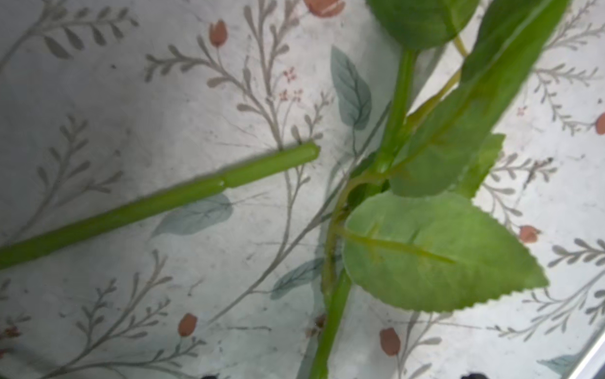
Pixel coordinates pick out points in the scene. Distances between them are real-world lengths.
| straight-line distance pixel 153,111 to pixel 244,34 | 3.4 centimeters. |
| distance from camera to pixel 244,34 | 9.9 centimeters. |
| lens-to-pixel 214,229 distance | 10.7 centimeters. |
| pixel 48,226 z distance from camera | 10.7 centimeters. |
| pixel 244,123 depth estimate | 10.2 centimeters. |
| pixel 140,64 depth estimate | 10.0 centimeters. |
